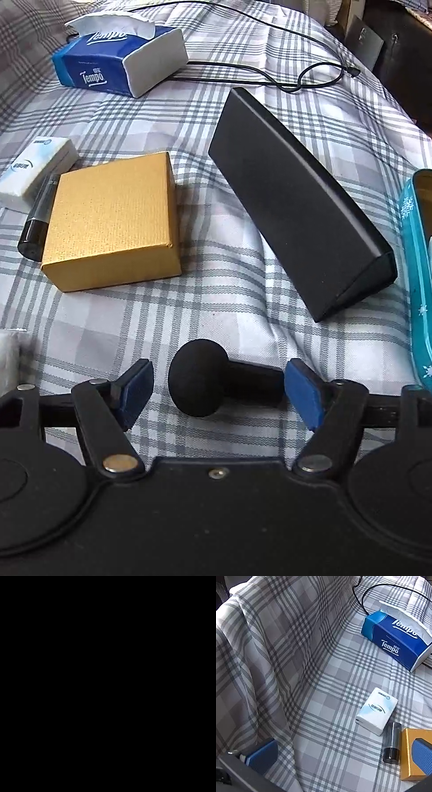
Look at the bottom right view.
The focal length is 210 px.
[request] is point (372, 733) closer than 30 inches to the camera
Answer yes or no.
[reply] Yes
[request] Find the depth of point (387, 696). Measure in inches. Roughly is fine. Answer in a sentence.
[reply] Looking through the camera, point (387, 696) is about 15 inches away.
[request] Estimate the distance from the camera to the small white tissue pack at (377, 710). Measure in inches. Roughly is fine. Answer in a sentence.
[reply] Relative to the camera, the small white tissue pack at (377, 710) sits at a depth of 14 inches.
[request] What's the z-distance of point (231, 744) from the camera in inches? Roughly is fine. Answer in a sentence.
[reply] The distance from the camera to point (231, 744) is 10 inches.
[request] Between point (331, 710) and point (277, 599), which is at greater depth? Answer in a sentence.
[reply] Measured from the camera, the farther of point (331, 710) and point (277, 599) is point (331, 710).
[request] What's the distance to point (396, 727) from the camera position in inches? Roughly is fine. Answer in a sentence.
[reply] The depth of point (396, 727) is 13 inches.
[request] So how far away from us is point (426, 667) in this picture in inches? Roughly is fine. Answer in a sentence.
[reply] Along the camera's viewing axis, point (426, 667) is 19 inches out.
